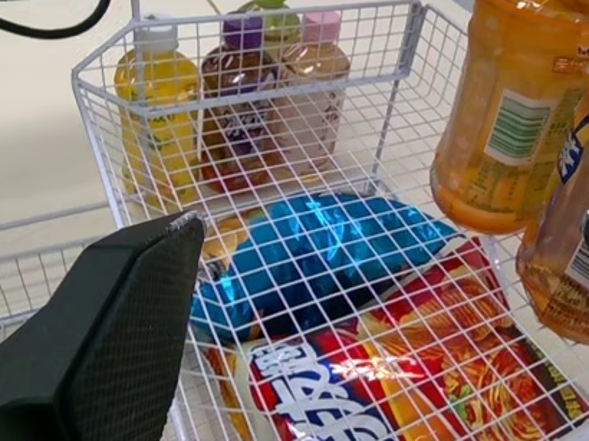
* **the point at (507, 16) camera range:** 0.221 m.
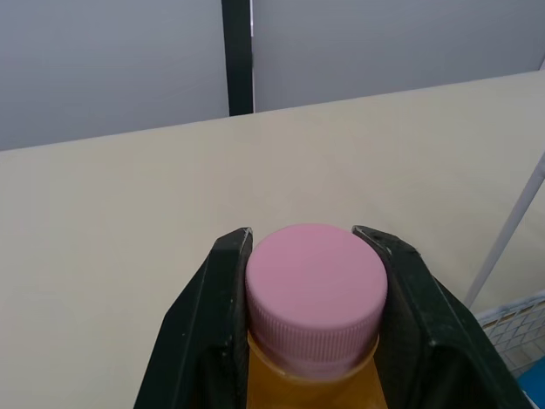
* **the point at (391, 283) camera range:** 0.071 m.
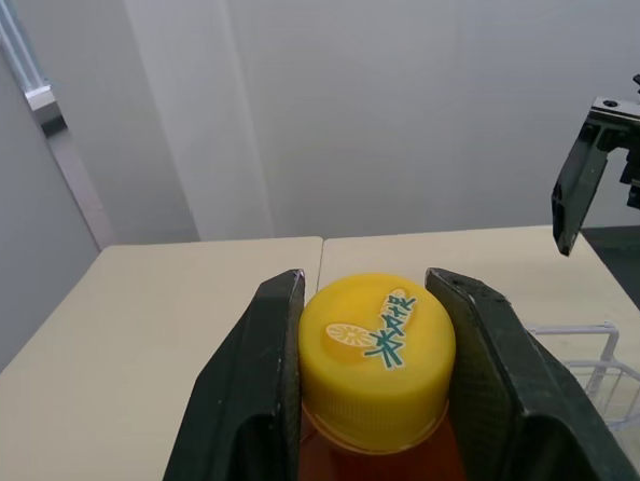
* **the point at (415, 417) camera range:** 0.072 m.
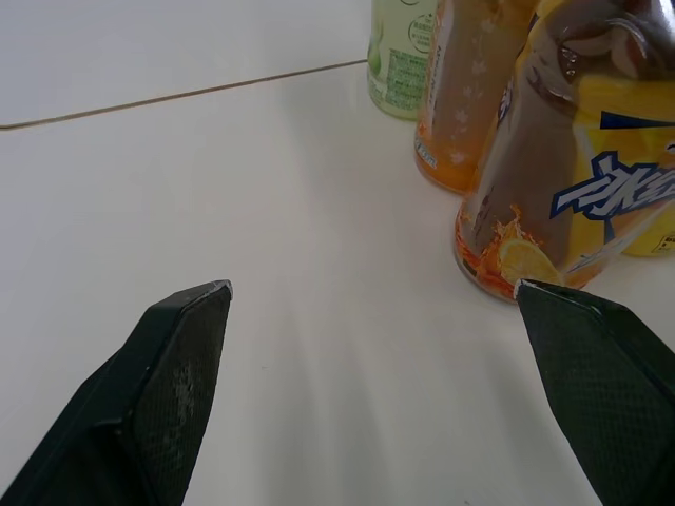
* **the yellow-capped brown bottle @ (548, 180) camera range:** 0.123 m.
